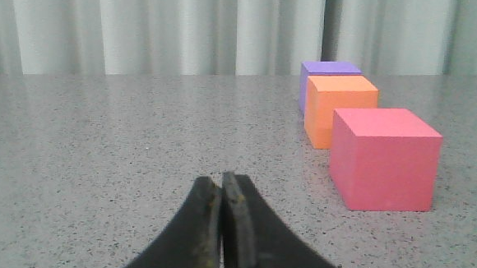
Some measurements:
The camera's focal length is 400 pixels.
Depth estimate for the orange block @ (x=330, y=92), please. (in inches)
15 in.
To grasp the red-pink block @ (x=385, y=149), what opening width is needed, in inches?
3 in.
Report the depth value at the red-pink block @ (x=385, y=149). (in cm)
29 cm.
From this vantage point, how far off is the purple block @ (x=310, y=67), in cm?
50 cm.
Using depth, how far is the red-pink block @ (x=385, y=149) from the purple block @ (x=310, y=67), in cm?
23 cm.
